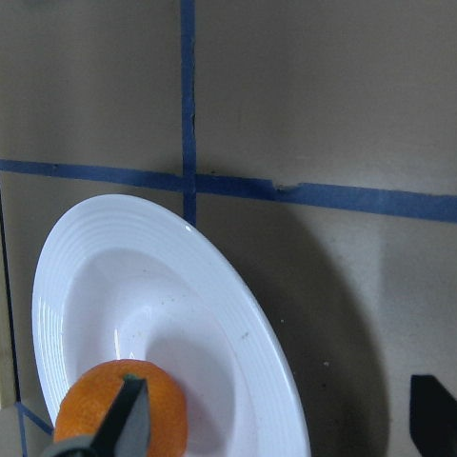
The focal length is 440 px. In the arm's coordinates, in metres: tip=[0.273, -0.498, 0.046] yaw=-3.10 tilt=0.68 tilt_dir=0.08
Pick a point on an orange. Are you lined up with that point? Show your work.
Orange: at (86, 404)
Spot straight below the gripper: (293, 379)
Offset right in the picture ≈ -0.110 m
Offset up in the picture ≈ -0.036 m
Picture right, in the arm's axes = (cos(yaw), sin(yaw)) = (cos(-3.10), sin(-3.10)) = (-0.999, -0.042)
Picture up, in the arm's axes = (-sin(yaw), cos(yaw)) = (0.042, -0.999)
Move = offset right × picture right + offset up × picture up = -0.110 × (-0.999, -0.042) + (-0.036) × (0.042, -0.999) = (0.108, 0.041) m
New position = tip + move = (0.273, -0.498) + (0.108, 0.041) = (0.381, -0.457) m
Distance to move = √(0.108² + 0.041²) = 0.116 m
Lined up (within 0.02 m)? 0.116 ≥ 0.02, so no
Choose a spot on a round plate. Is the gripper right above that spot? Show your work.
Round plate: at (132, 285)
Spot straight below the gripper: (293, 379)
Offset right in the picture ≈ -0.125 m
Offset up in the picture ≈ 0.014 m
Picture right, in the arm's axes = (cos(yaw), sin(yaw)) = (cos(-3.10), sin(-3.10)) = (-0.999, -0.042)
Picture up, in the arm's axes = (-sin(yaw), cos(yaw)) = (0.042, -0.999)
Move = offset right × picture right + offset up × picture up = -0.125 × (-0.999, -0.042) + 0.014 × (0.042, -0.999) = (0.125, -0.009) m
New position = tip + move = (0.273, -0.498) + (0.125, -0.009) = (0.398, -0.507) m
Distance to move = √(0.125² + (-0.009)²) = 0.125 m
Lined up (within 0.02 m)? 0.125 ≥ 0.02, so no
